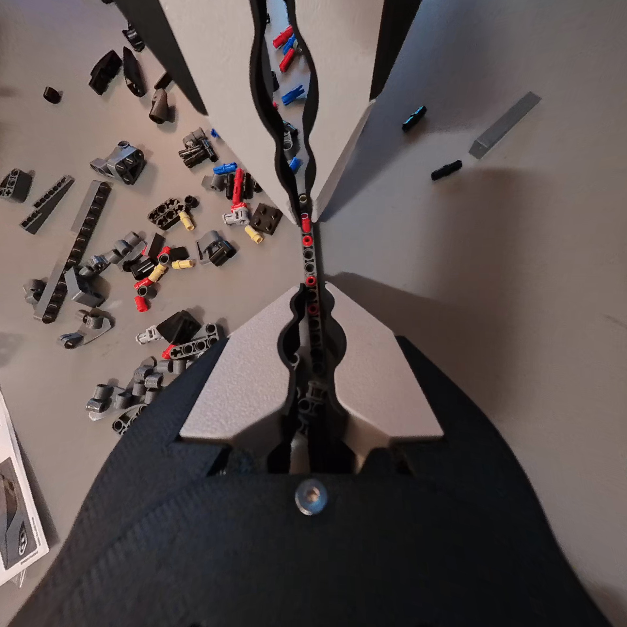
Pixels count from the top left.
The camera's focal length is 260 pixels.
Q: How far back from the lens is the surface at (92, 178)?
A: The depth is 7.5 in.
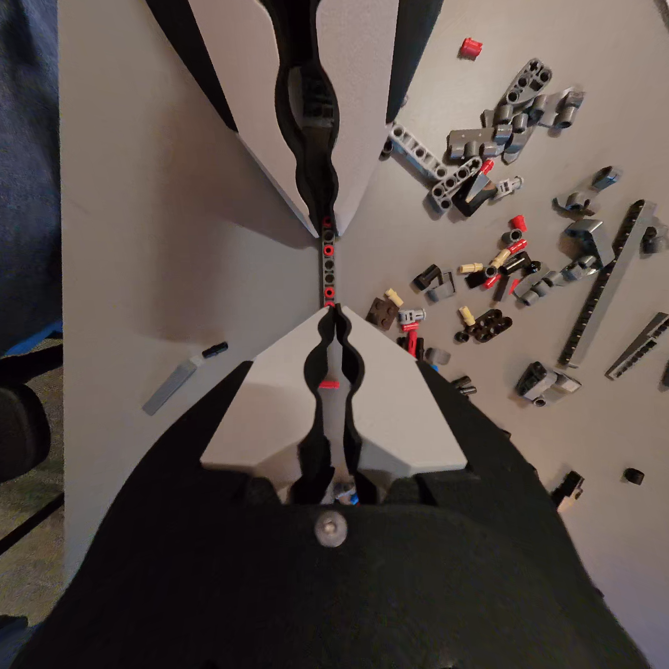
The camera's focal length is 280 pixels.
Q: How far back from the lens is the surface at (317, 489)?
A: The depth is 7.9 in.
